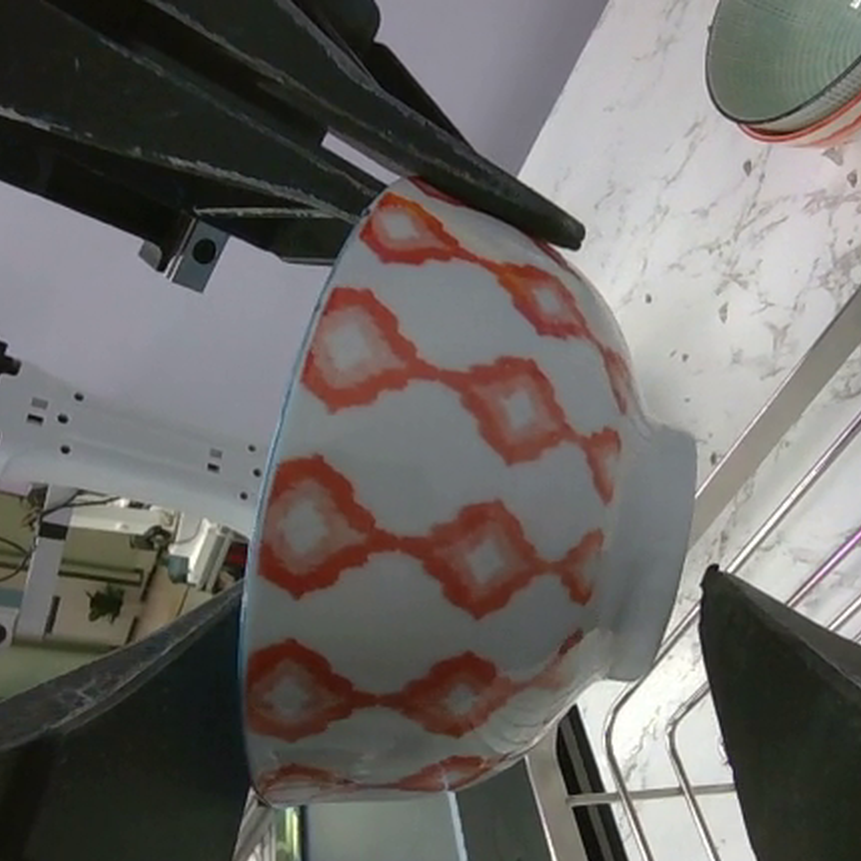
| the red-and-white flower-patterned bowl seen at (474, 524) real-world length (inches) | 4 |
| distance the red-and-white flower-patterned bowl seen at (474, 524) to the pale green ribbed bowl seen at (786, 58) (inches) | 14 |
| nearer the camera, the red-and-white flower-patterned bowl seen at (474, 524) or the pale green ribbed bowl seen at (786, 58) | red-and-white flower-patterned bowl |
